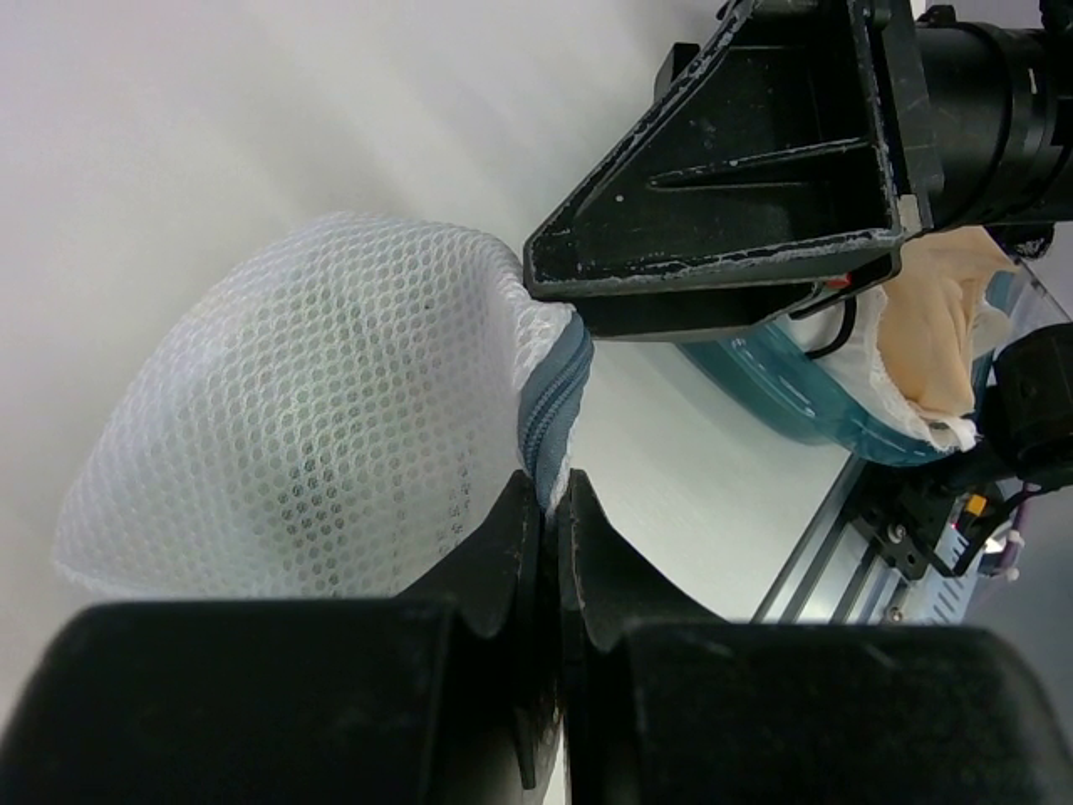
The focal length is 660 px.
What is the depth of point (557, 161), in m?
0.420
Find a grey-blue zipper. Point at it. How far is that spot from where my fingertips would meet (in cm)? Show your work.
Where the fingertips would meet: pixel (549, 488), depth ≈ 14.9 cm
Grey-blue zipper: pixel (562, 396), depth ≈ 13.0 cm
Ahead = object depth - fingertip depth = 13.0 - 14.9 = -1.9 cm
Right of the fingertips ≈ 0.2 cm
Down from the fingertips ≈ -2.1 cm
Total distance = √(ahead² + right² + down²) = √((-1.9)² + 0.2² + (-2.1)²) = 2.8 cm
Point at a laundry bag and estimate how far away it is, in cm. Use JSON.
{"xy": [319, 435], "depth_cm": 16.8}
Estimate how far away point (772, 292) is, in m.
0.195
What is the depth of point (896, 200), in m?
0.153
